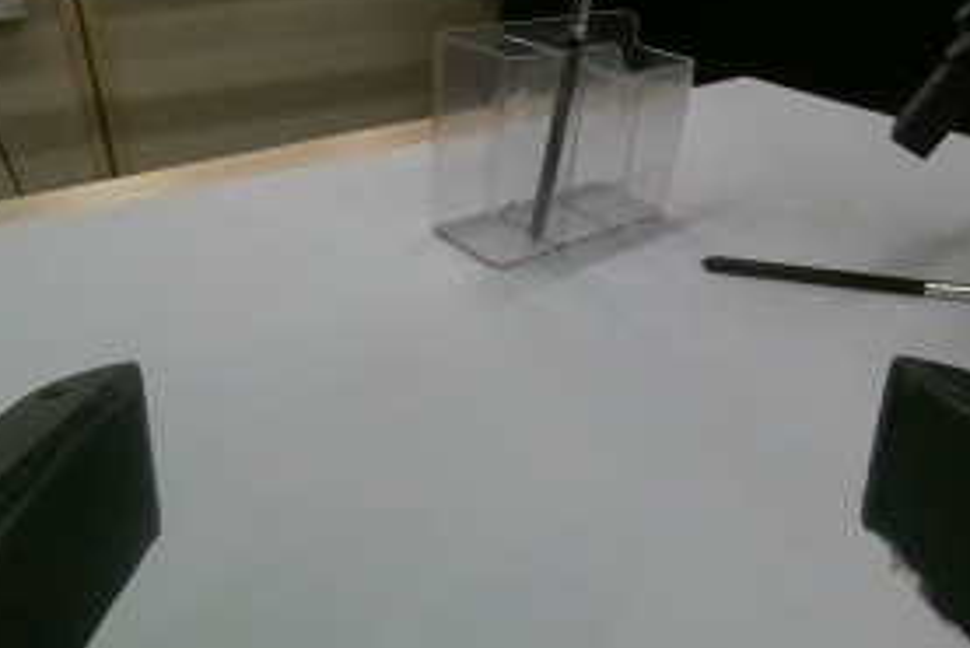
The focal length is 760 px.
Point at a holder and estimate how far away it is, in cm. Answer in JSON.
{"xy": [499, 61], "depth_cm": 32.3}
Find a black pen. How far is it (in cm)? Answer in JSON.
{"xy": [961, 292], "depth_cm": 35.6}
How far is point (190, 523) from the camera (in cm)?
22.9
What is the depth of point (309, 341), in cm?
31.3
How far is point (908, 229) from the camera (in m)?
0.425
